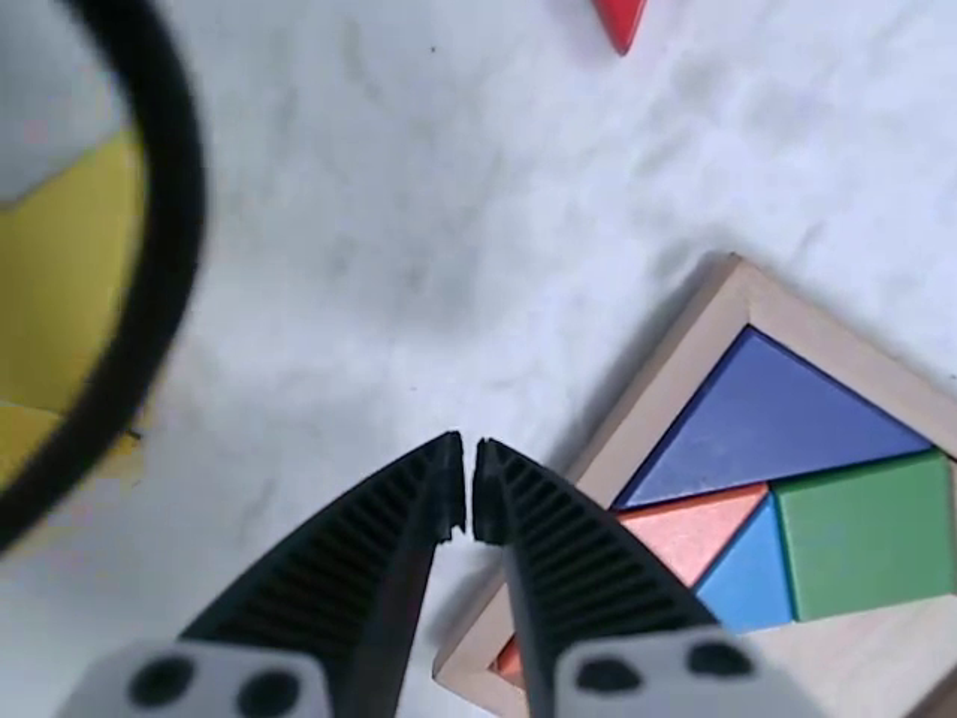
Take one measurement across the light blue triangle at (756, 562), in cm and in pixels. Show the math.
Real size: about 1.5 cm
Edge pixels: (711, 569), (783, 558)
Size in pixels = sqrt((783 - 711)^2 + (569 - 558)^2) = 73 px
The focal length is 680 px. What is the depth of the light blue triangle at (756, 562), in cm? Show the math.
Distance = focal length * real size / size in pixels = 680 * 1.5 / 73 = 14.0 cm
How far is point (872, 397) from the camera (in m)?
0.14
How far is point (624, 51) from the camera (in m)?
0.13
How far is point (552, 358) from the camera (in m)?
0.15
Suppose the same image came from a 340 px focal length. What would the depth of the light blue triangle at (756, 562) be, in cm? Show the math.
Distance = focal length * real size / size in pixels = 340 * 1.5 / 73 = 7.0 cm
